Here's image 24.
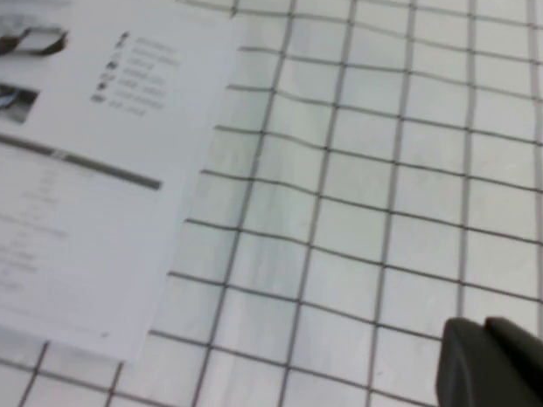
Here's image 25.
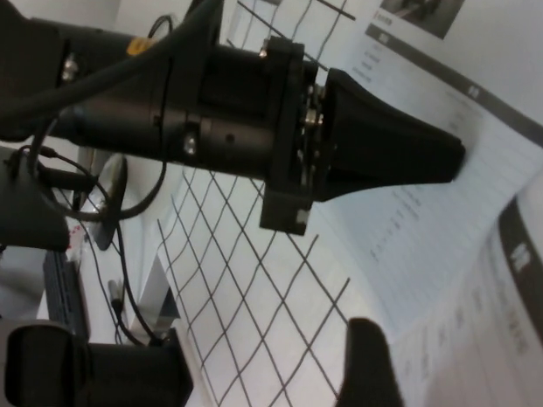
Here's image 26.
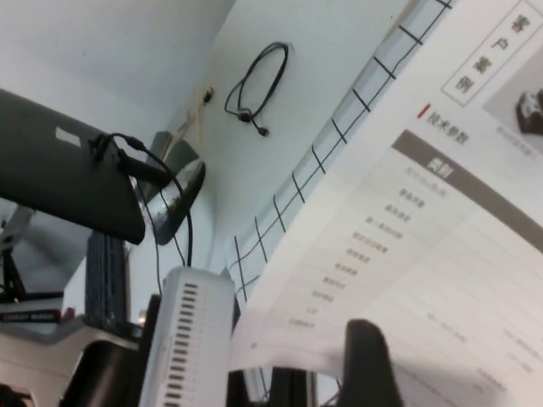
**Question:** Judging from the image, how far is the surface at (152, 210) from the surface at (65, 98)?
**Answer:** 59.9 centimetres

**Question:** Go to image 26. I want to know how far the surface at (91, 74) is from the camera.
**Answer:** 130.1 centimetres

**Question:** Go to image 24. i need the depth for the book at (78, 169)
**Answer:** 36.8 centimetres

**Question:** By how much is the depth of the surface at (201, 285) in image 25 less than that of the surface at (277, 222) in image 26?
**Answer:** 9.3 centimetres

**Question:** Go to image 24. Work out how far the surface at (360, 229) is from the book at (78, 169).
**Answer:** 19.7 centimetres

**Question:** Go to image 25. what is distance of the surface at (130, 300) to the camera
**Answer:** 66.4 centimetres

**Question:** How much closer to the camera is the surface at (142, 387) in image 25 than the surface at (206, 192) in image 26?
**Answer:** 33.8 centimetres

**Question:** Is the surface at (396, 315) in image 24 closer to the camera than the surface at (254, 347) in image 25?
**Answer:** yes

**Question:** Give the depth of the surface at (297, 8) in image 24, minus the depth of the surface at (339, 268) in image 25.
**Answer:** 10.4 centimetres

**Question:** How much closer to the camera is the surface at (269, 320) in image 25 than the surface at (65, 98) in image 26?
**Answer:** 93.7 centimetres

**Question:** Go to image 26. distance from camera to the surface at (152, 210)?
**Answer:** 90.7 centimetres

